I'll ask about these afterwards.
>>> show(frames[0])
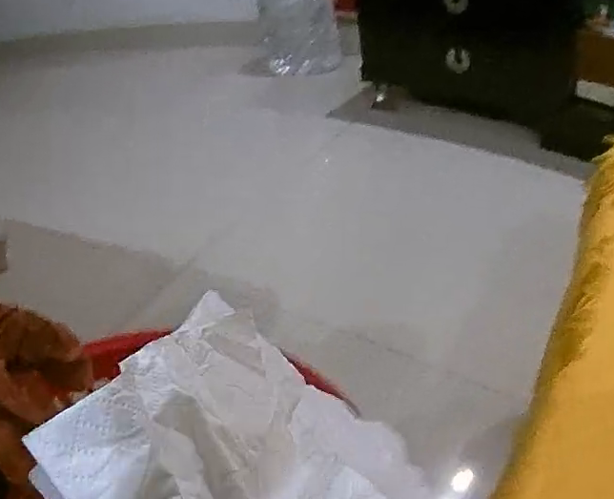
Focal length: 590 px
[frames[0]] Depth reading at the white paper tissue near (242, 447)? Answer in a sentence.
It's about 0.4 ft away.

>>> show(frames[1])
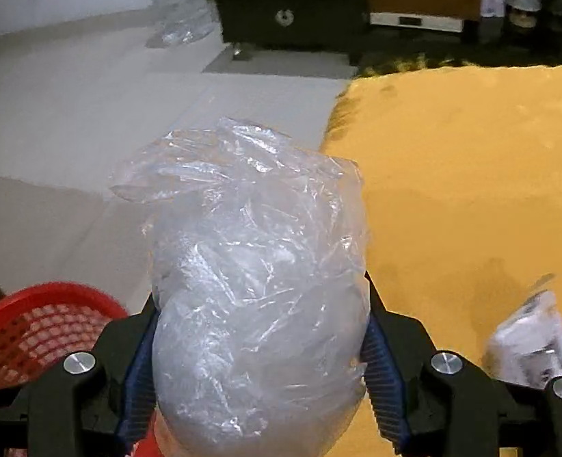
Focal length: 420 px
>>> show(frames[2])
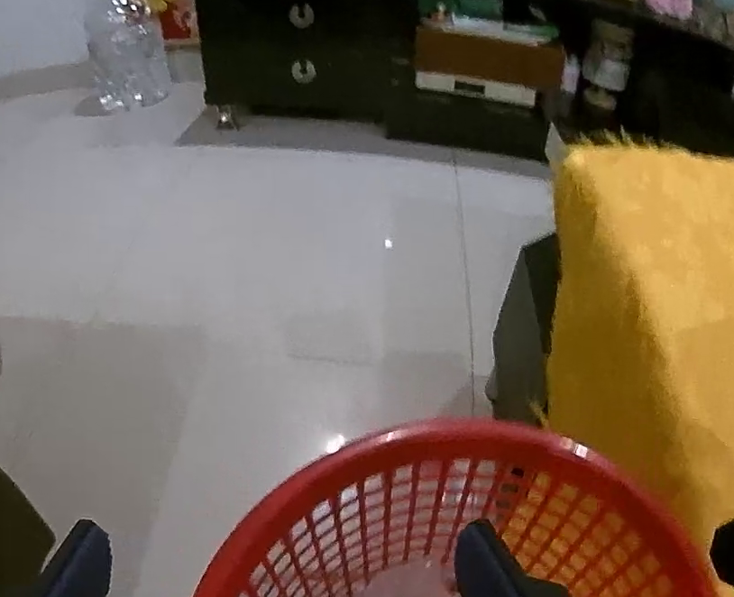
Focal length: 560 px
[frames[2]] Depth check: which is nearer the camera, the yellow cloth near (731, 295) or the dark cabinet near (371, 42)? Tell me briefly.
Closer: the yellow cloth

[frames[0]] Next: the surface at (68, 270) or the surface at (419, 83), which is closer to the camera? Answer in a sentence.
That's the surface at (68, 270).

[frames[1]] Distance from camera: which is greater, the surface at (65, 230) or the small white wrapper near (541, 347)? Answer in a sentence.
That's the surface at (65, 230).

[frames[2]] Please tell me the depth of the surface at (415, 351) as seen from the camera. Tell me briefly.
Approximately 2.7 ft.

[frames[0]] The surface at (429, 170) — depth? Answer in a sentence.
The depth is 3.9 ft.

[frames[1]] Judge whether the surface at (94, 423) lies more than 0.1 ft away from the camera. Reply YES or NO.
YES

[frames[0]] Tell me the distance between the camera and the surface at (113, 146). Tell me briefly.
About 4.8 ft from the camera.

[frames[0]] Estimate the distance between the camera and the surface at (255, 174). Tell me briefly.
About 4.0 ft.

